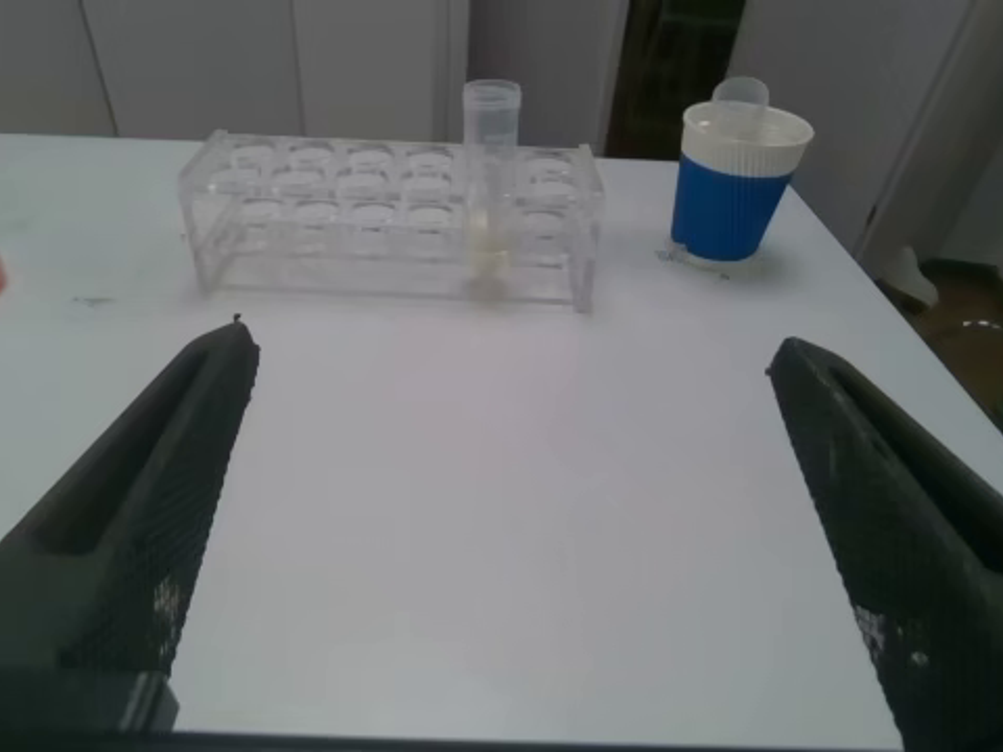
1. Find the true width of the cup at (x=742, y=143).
6.8 cm
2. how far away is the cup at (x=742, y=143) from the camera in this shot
39.8 cm
